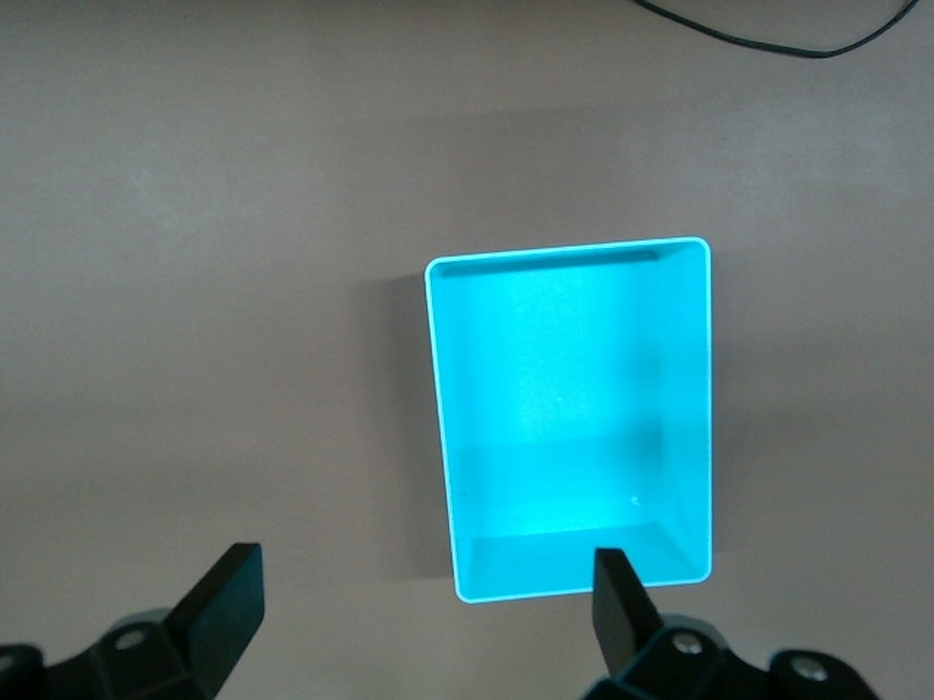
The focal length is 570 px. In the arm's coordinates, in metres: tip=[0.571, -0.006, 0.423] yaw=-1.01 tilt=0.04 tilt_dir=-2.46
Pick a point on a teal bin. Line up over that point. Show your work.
Teal bin: pixel (572, 350)
Spot straight below the gripper: (454, 347)
Error right in the picture ~ 0.124 m
Error up in the picture ~ -0.006 m
Picture right, in the arm's axes = (cos(yaw), sin(yaw)) = (cos(-1.01), sin(-1.01)) = (0.532, -0.847)
Picture up, in the arm's axes = (-sin(yaw), cos(yaw)) = (0.847, 0.532)
Move = error right * picture right + error up * picture up = 0.124 * (0.532, -0.847) + (-0.006) * (0.847, 0.532) = (0.061, -0.108) m
New position = tip + move = (0.571, -0.006) + (0.061, -0.108) = (0.632, -0.114) m
Length of the move = sqrt(0.061**2 + (-0.108)**2) = 0.124 m
Lined up already (within 0.02 m)? 0.124 >= 0.02, so no
